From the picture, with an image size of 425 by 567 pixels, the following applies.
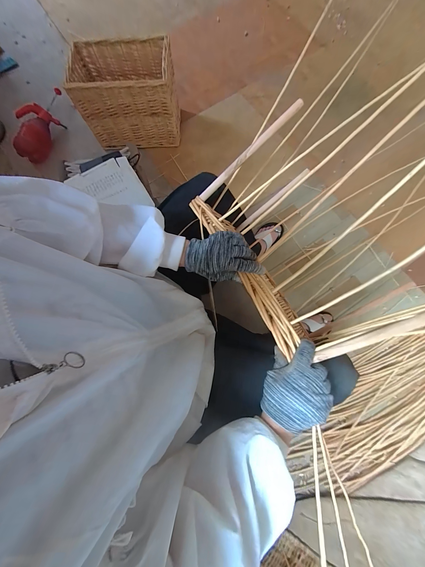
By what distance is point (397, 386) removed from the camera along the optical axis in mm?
813

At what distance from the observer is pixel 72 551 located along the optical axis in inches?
5.30

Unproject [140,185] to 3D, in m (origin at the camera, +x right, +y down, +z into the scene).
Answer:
(-0.216, -0.294, 0.640)

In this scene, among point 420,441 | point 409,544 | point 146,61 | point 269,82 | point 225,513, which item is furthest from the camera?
point 269,82

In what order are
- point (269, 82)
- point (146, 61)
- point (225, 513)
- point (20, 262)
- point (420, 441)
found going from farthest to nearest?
point (269, 82) > point (146, 61) > point (420, 441) > point (225, 513) > point (20, 262)

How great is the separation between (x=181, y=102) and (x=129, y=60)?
1.109ft

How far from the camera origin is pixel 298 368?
0.316 metres

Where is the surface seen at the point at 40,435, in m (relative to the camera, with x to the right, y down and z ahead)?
(-0.129, 0.114, 0.160)

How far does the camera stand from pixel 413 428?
2.544 ft

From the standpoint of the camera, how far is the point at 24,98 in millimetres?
1292

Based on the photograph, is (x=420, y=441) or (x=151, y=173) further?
(x=151, y=173)

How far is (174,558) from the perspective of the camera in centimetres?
22.3

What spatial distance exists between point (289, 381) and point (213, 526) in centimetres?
18.9

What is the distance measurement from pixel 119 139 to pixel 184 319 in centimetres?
107.3

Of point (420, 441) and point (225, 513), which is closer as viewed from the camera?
point (225, 513)

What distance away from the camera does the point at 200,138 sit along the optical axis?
1.097 metres

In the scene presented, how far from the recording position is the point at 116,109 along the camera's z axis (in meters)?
0.900

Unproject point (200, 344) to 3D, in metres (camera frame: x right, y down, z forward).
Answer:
(-0.022, 0.116, 0.407)

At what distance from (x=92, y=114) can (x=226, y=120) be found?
0.738 meters

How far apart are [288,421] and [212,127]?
49.55 inches

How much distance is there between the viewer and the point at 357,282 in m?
0.928

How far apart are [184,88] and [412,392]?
1.789m

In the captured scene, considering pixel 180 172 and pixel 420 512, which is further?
pixel 180 172
